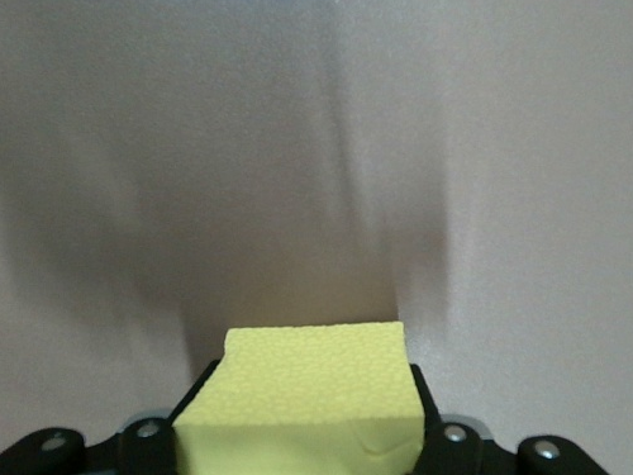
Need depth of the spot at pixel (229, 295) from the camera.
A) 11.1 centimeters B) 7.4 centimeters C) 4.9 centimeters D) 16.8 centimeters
D
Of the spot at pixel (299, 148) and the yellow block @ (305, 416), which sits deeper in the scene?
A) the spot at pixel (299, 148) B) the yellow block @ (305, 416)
A
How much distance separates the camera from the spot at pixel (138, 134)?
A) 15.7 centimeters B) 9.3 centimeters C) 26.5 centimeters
A
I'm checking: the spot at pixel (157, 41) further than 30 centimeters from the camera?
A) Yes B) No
B
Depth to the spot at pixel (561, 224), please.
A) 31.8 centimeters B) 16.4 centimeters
B
